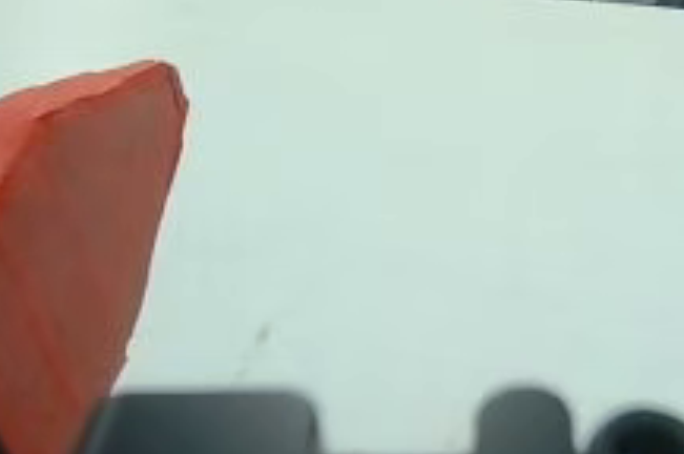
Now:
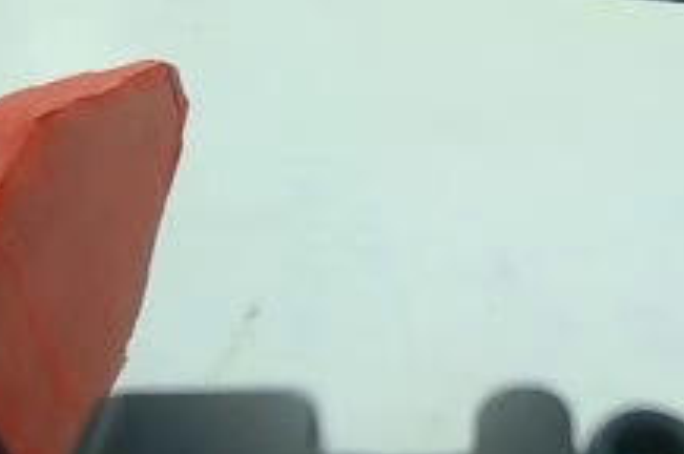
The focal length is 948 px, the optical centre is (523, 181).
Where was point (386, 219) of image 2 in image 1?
[387, 228]
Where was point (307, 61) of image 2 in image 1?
[310, 71]
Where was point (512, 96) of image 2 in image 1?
[515, 103]
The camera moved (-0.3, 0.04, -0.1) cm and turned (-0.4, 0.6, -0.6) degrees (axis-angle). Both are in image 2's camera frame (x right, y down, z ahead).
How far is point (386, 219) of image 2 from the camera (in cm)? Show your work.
Same point in image 1: (387, 228)
Lens distortion: small
With the camera's turn undone = (387, 228) rotated by (0.4, -0.6, 0.6) degrees = (376, 220)
Parallax in x = 376 - 386 = -10 px
Pixels from centre = 376 - 523 = -147 px
Depth = (focal length × move right - pixels from centre × move ahead) / parallax = (948 × (-0.3) - (-147) × (-0.1)) / (-10) = (-284.4 - 14.7) / (-10) = -299.1 / (-10) = 29.9 cm
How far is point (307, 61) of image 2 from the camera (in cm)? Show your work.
Same point in image 1: (310, 71)
Lens distortion: small
With the camera's turn undone = (310, 71) rotated by (0.4, -0.6, 0.6) degrees = (301, 62)
Parallax in x = 301 - 307 = -6 px, too small to triangulate
Depth ≈ 45.4 cm
